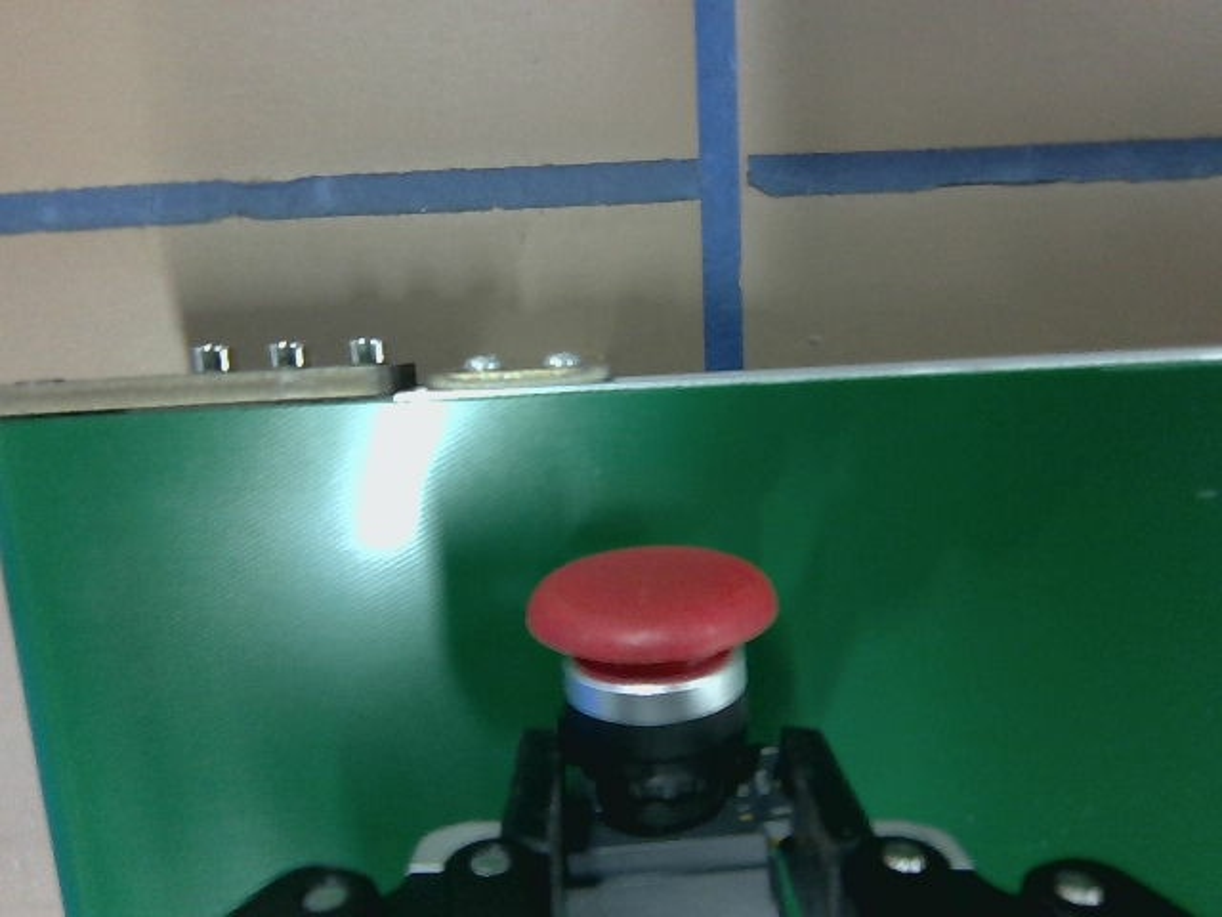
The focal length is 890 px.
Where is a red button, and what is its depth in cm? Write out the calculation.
Position in the image: (634, 606)
Edges: (529, 606), (776, 606)
Apparent span = 776 - 529 = 247 px
Actual span ≈ 4.0 cm
Depth = focal length * actual span / apparent span = 890 * 4.0 / 247 = 14.4 cm
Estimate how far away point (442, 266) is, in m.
0.224
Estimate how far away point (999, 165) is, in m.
0.222
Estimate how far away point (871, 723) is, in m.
0.173
